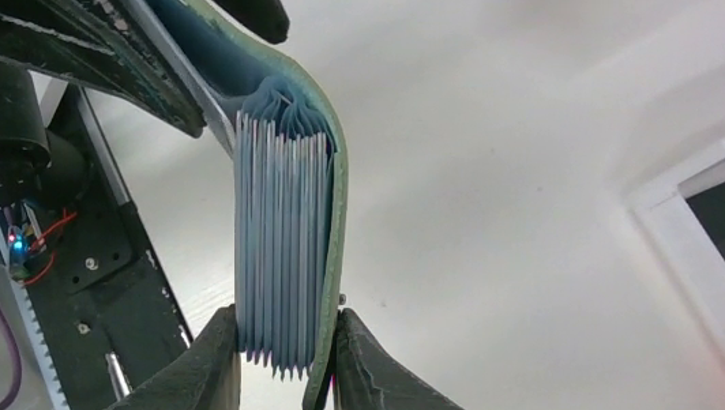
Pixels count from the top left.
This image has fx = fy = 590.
The depth of the surface at (399, 115) is 471 mm.
Relative to the camera, the surface at (53, 199) sits at a depth of 453 mm.
Checking the surface at (528, 46) against the surface at (646, 388), the farther from the camera turns out to be the surface at (528, 46).
The depth at the surface at (692, 45) is 457 mm.
The camera sees the surface at (474, 284) at a depth of 429 mm.
